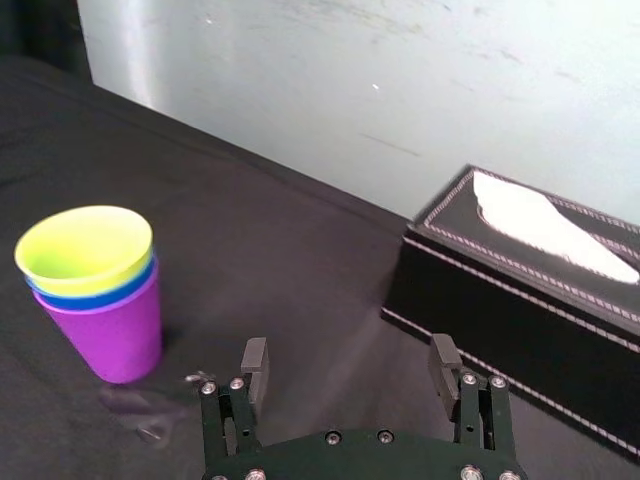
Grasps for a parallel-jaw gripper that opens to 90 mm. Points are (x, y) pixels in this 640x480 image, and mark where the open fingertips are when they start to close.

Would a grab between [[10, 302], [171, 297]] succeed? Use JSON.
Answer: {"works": true}

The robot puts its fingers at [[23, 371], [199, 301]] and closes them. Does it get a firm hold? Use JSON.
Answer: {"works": false, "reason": "slips"}

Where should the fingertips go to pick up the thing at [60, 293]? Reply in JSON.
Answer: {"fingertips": [[13, 307], [174, 257]]}

